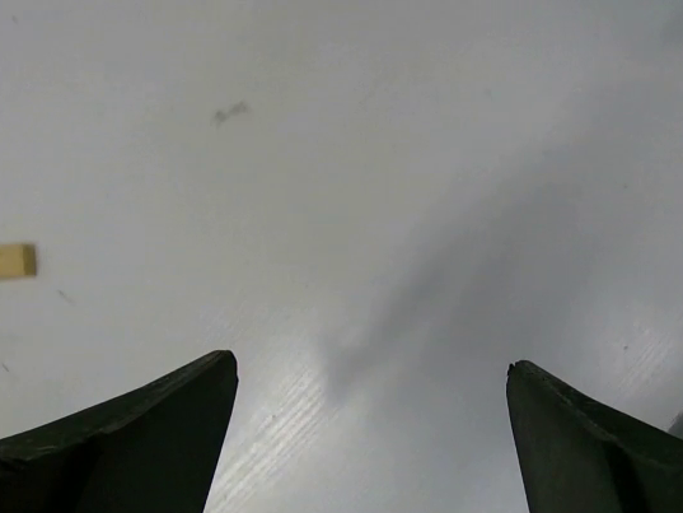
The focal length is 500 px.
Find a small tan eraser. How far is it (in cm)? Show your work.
Pixel: (9, 260)
Endpoints: (7, 244), (10, 277)
Apparent size = √((10 - 7)² + (277 - 244)²) = 33 px
Real size ≈ 2.3 cm
Distance from the camera = focal length · real size / apparent size = 500 · 2.3 / 33 = 34.8 cm
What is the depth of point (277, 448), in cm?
34.5
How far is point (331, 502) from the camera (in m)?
0.344
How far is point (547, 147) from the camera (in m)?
0.359
